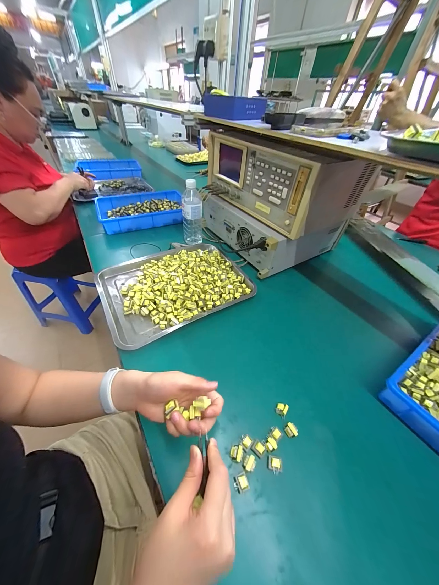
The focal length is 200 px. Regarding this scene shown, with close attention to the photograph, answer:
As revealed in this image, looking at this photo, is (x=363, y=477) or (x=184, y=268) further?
(x=184, y=268)

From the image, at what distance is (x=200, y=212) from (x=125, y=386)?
551mm

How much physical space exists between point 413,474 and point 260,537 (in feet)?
0.863

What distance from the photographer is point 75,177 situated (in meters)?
0.827

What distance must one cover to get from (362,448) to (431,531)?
10.6 centimetres

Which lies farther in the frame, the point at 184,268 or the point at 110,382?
the point at 184,268

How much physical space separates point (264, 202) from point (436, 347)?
1.755ft

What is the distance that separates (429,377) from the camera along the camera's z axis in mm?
390

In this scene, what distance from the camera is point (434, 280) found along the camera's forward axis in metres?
0.595

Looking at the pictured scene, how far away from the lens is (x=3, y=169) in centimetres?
64.5

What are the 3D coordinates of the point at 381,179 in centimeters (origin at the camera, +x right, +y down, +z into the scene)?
(161.2, -112.7, 197.2)

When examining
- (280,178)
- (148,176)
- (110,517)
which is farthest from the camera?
(148,176)

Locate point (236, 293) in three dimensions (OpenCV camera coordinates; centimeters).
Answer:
(4.8, 0.4, 54.8)

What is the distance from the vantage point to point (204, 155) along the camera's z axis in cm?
166.8

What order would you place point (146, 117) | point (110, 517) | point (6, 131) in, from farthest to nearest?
point (146, 117), point (6, 131), point (110, 517)

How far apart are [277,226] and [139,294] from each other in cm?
41.6

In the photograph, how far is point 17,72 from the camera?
64.5 cm

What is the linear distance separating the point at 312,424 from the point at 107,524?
355 mm

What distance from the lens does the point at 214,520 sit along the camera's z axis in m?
0.176

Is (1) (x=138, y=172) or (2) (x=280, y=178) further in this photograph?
(1) (x=138, y=172)

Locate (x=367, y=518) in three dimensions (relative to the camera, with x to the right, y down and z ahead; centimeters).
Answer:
(20.7, 31.6, 27.6)

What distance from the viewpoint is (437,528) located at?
0.911ft

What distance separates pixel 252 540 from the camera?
0.255 metres
